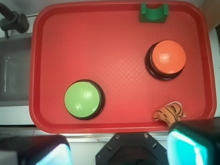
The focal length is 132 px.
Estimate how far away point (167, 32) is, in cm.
30.2
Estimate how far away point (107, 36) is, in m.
0.299
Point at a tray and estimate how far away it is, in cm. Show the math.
Location: (115, 50)
Endpoints: (30, 69), (212, 63)
Size in pixels = √((212 − 30)² + (69 − 63)²) = 182 px
True size ≈ 40.3 cm
Depth = focal length × true size / size in pixels = 132 × 40.3 / 182 = 29.2 cm
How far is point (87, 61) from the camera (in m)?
0.294
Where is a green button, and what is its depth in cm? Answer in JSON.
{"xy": [82, 99], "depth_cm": 25.4}
